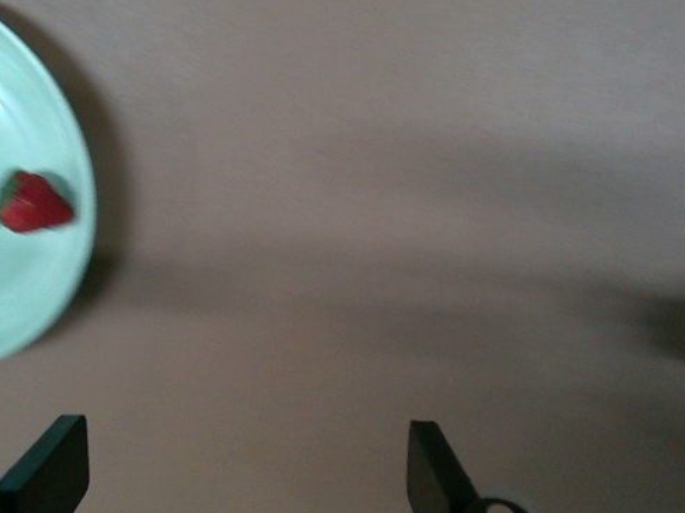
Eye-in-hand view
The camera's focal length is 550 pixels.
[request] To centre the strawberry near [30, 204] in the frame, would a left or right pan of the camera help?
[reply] left
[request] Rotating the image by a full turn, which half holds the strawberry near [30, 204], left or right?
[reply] left
